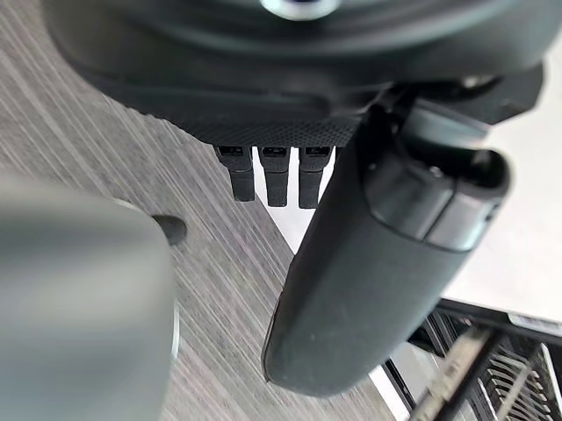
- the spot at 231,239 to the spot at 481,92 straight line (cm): 64.8
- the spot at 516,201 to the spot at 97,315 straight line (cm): 29.7
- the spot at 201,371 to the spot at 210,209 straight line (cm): 38.6
